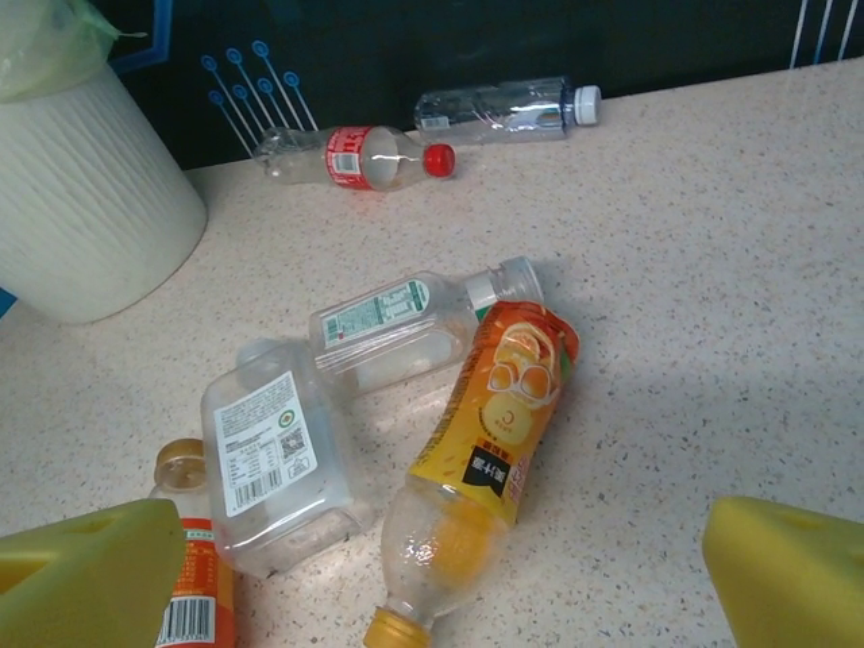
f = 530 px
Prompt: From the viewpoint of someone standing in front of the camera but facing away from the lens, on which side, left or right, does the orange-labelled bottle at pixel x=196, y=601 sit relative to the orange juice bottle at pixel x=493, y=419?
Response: left

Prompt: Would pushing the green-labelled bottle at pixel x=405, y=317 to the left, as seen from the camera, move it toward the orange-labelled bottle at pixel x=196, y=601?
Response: yes

